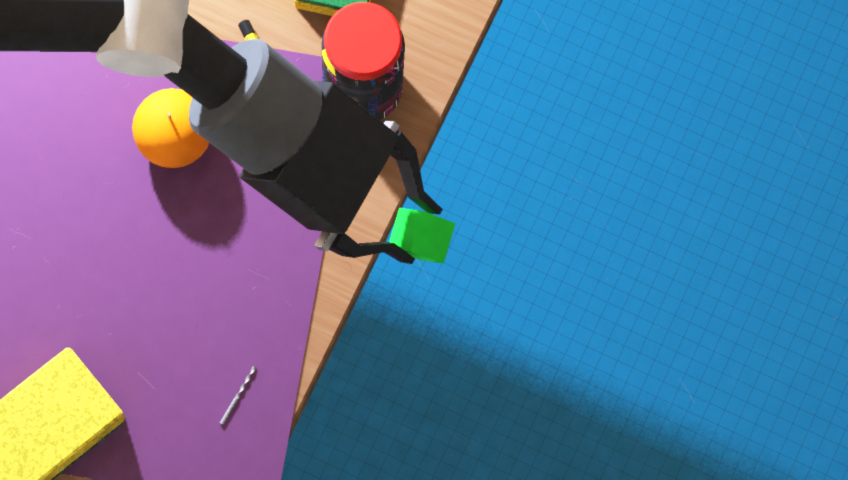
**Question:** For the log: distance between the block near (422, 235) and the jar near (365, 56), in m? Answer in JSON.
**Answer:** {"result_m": 0.29}

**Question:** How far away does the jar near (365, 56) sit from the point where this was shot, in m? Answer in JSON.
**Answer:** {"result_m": 1.96}

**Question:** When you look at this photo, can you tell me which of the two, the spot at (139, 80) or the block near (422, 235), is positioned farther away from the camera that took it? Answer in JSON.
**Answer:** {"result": "spot at (139, 80)"}

